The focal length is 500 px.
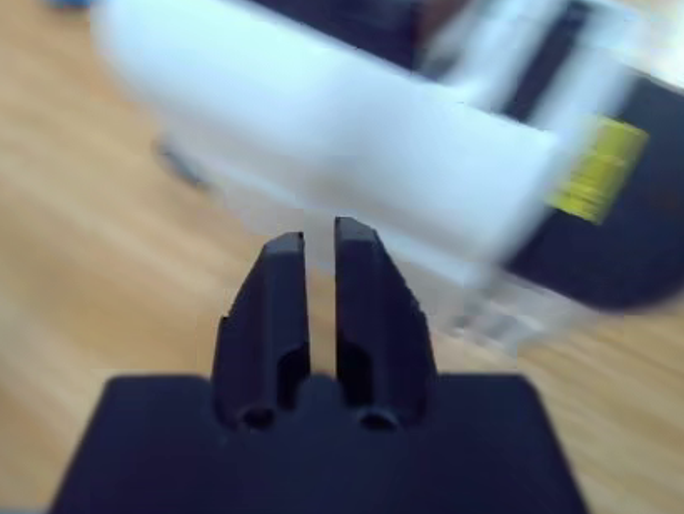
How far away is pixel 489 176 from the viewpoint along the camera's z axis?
0.537ft

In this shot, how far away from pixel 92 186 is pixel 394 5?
0.33 metres

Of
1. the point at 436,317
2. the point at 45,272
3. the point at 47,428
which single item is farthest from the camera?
the point at 45,272

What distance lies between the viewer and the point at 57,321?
37.1 centimetres

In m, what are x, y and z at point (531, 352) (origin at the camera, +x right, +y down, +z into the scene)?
(0.129, 0.066, 0.345)

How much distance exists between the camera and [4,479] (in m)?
0.34

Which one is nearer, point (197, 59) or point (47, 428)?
point (197, 59)

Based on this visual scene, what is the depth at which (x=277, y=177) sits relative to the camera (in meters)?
0.23

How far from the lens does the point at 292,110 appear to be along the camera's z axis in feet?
0.61

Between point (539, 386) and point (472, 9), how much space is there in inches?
10.21

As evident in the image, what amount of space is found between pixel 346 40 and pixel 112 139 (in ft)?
1.05

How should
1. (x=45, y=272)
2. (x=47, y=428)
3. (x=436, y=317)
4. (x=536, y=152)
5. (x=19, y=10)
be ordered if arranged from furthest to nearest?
(x=19, y=10), (x=45, y=272), (x=47, y=428), (x=436, y=317), (x=536, y=152)

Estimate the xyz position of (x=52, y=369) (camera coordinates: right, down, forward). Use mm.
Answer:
(-216, 84, 359)

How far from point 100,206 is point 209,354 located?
0.517 feet

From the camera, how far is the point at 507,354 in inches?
13.59

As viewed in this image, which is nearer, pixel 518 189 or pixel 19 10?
pixel 518 189

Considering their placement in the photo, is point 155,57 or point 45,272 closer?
point 155,57

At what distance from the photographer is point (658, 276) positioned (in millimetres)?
187

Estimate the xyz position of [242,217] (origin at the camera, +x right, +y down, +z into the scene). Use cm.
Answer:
(-7.0, -2.7, 34.4)

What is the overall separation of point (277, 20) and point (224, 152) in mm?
84

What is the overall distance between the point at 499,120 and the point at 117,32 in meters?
0.16

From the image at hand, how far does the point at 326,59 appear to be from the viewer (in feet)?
0.55

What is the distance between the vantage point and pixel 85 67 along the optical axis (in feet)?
1.45
